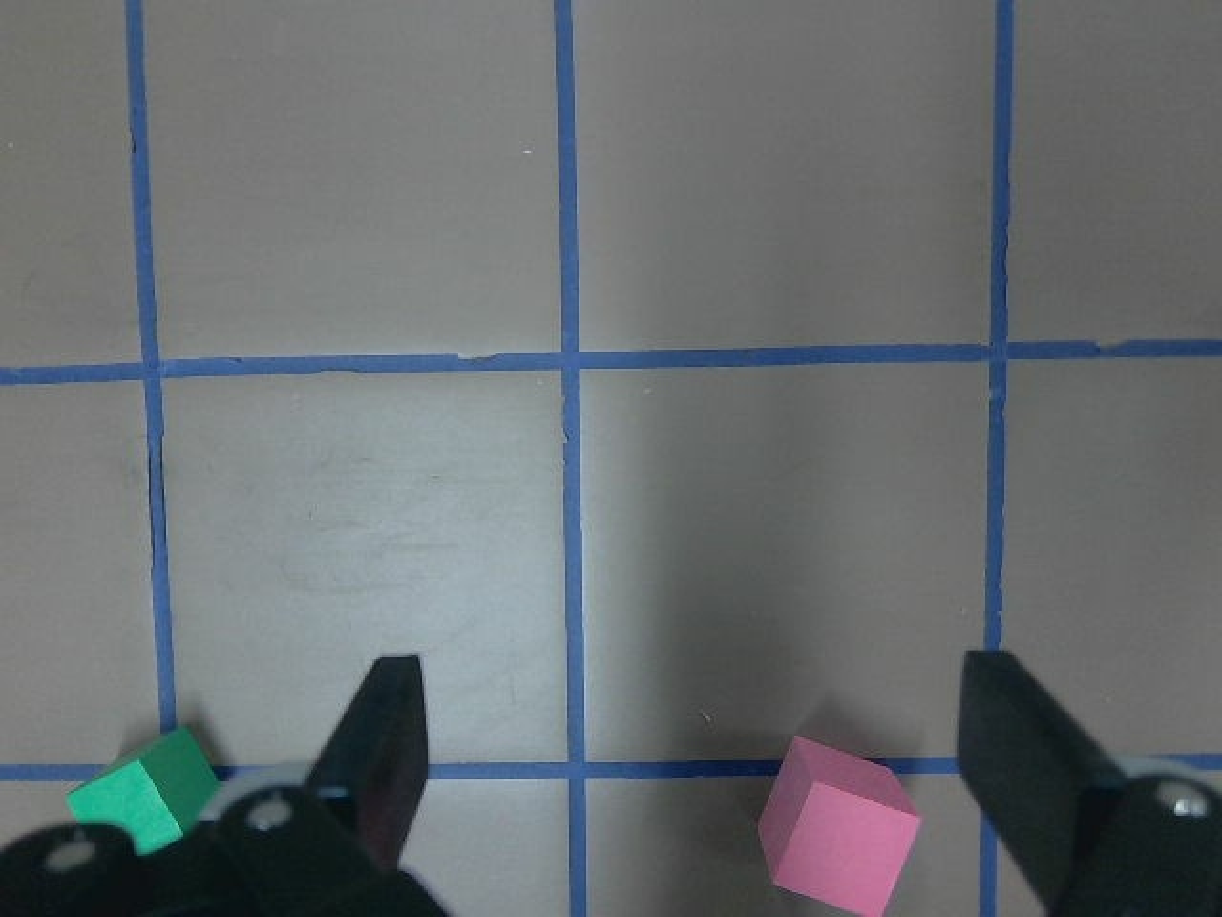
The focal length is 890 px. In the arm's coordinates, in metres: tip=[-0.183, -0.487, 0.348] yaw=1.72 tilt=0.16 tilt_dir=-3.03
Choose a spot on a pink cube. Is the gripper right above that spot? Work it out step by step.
Pink cube: at (837, 822)
Where the gripper would land: (658, 493)
Offset right in the picture ≈ 0.088 m
Offset up in the picture ≈ -0.166 m
Picture right, in the arm's axes = (cos(yaw), sin(yaw)) = (cos(1.72), sin(1.72)) = (-0.149, 0.989)
Picture up, in the arm's axes = (-sin(yaw), cos(yaw)) = (-0.989, -0.149)
Move = offset right × picture right + offset up × picture up = 0.088 × (-0.149, 0.989) + (-0.166) × (-0.989, -0.149) = (0.151, 0.112) m
Target = tip + move = (-0.183, -0.487) + (0.151, 0.112) = (-0.032, -0.375) m
Distance to move = √(0.151² + 0.112²) = 0.188 m
Lined up (within 0.02 m)? 0.188 ≥ 0.02, so no
